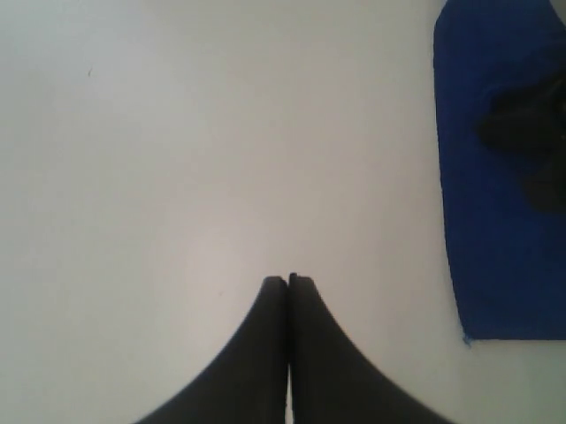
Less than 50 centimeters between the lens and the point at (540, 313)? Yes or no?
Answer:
yes
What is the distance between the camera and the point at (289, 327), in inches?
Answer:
Estimated at 4 inches.
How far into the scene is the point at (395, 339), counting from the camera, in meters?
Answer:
Depth: 0.31 meters.
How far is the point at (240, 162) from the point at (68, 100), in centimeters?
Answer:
19 centimeters or so.
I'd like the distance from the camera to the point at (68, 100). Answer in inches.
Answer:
17 inches or so.
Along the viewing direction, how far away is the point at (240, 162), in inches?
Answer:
I'd say 15 inches.
